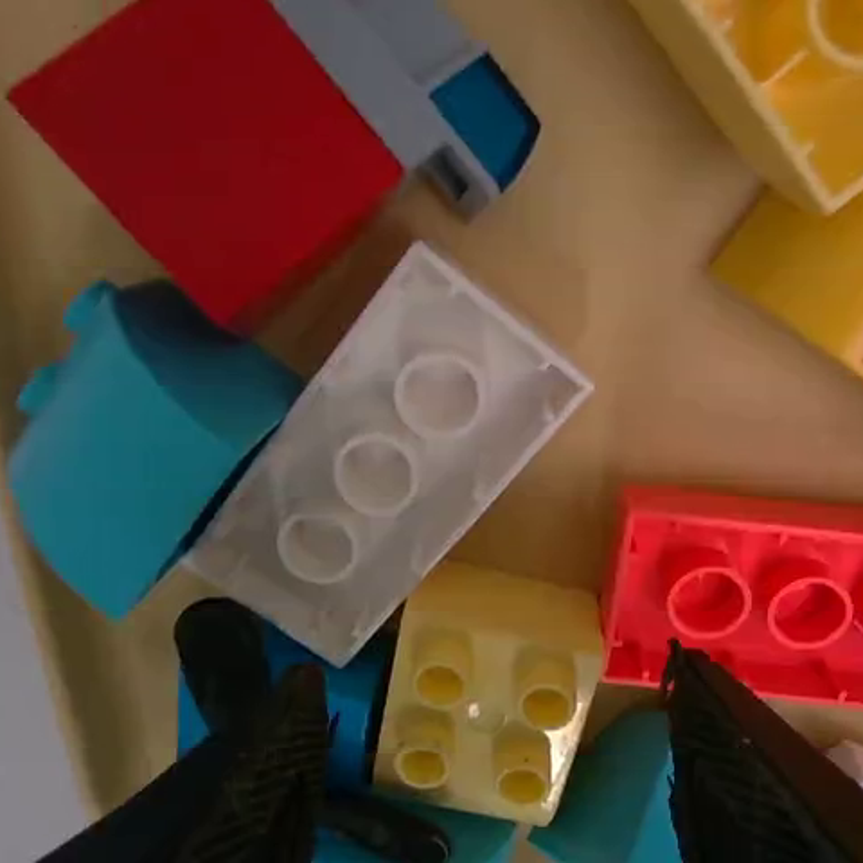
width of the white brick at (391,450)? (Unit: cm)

about 3.3 centimetres

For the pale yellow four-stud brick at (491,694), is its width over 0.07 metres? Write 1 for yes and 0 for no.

0

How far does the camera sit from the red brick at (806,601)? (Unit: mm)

about 116 millimetres

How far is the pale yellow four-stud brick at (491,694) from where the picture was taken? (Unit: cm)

about 11.4 centimetres

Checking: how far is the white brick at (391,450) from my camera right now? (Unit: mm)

about 107 millimetres

